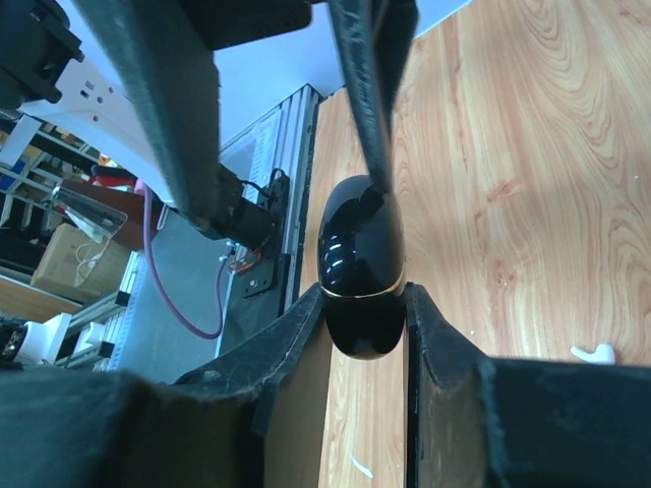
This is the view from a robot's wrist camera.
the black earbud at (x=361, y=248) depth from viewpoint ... 10.8 centimetres
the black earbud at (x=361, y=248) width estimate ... 2.2 centimetres
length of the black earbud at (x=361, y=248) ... 5.3 centimetres
